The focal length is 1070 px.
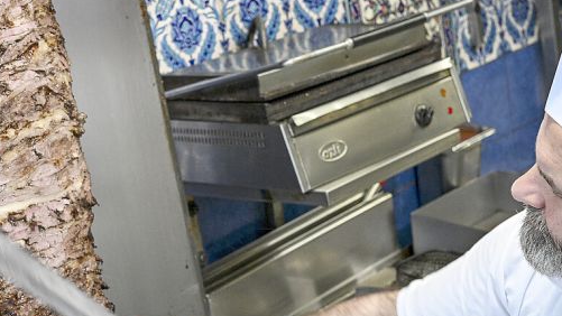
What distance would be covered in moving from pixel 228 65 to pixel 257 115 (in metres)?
0.24

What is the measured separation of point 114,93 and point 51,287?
646 mm

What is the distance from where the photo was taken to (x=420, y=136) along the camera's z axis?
9.65ft

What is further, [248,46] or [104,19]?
[248,46]

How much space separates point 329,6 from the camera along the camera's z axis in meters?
3.39

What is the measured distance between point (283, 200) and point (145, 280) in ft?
2.66

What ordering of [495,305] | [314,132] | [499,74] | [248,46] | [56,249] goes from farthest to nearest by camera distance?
[499,74] > [248,46] > [314,132] > [495,305] > [56,249]

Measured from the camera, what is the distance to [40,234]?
4.39ft

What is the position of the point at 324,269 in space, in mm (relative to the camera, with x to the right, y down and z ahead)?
(132, 337, 3229)

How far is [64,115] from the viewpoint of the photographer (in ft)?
4.48

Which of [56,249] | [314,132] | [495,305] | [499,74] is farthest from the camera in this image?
[499,74]

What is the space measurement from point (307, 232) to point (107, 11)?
1.45 metres

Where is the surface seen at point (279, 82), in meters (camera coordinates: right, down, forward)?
(0.00, -0.18, 2.59)

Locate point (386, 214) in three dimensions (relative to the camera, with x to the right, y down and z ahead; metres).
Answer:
(0.34, 0.18, 3.46)

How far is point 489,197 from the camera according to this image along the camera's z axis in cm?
374

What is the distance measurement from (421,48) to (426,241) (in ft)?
2.36

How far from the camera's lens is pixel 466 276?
181 centimetres

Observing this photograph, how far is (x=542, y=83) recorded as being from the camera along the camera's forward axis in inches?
172

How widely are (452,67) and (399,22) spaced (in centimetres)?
24

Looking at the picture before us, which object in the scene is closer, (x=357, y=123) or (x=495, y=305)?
(x=495, y=305)

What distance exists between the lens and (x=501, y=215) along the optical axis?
3.68 metres

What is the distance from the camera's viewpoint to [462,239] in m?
3.31
